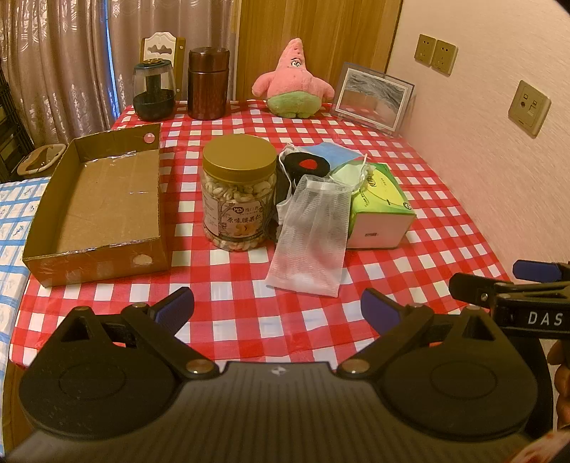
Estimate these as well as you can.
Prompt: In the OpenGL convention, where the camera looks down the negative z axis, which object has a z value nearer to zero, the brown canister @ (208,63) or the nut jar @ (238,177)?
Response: the nut jar

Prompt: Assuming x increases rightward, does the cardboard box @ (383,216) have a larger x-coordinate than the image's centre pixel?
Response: yes

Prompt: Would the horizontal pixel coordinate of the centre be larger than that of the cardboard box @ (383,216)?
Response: no

